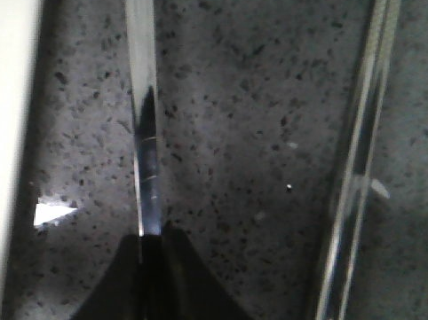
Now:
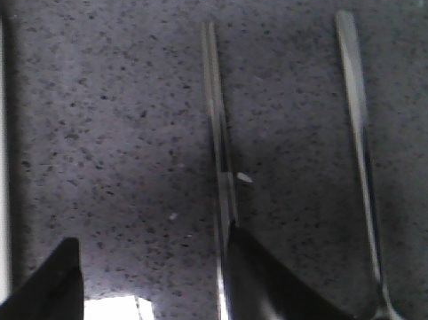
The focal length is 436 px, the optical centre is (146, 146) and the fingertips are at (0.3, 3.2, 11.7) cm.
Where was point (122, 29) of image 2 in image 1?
out of view
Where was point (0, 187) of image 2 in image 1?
[18, 106]
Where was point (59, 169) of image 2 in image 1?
[108, 100]
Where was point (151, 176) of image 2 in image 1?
[244, 149]
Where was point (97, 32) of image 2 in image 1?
out of view
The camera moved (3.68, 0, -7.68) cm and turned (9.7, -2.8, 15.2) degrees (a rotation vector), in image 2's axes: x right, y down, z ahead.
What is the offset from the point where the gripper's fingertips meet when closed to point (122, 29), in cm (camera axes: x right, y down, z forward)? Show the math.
Same point in image 1: out of view, so can't triangulate
Estimated depth ≈ 22.0 cm
Right of the camera = (x − centre x) × depth / focal length = (122 − 146) × 22.0 / 436 = -1.2 cm
Down from the camera = (y − centre y) × depth / focal length = (29 − 146) × 22.0 / 436 = -5.9 cm
From the fingertips = (right, down, depth) − fingertips = (-1.2, -5.9, 22.0) − (0.3, 3.2, 11.7) = (-1.5, -9.1, 10.3) cm
If I closed now, would that point be between the fingertips? no
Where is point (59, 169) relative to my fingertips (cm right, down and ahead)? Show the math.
Same point in image 1: (108, 100)
Lens distortion: small
Without the rotation = (108, 100) rotated by (-9.7, 2.8, -15.2) degrees = (128, 182)
Parallax in x = 128 − 59 = 69 px
Pixels from centre = 128 − 146 = -18 px
Depth = (focal length × move right − pixels from centre × move ahead) / parallax = (436 × 3.68 − (-18) × (-7.68)) / 69 = (1604.48 − 138.24) / 69 = 1466.24 / 69 = 21.2 cm
Right of the camera = (x − centre x) × depth / focal length = (59 − 146) × 21.2 / 436 = -4.2 cm
Down from the camera = (y − centre y) × depth / focal length = (169 − 146) × 21.2 / 436 = 1.1 cm
From the fingertips = (right, down, depth) − fingertips = (-4.2, 1.1, 21.2) − (0.3, 3.2, 11.7) = (-4.5, -2.1, 9.5) cm
If I closed now, would that point be between the fingertips? no
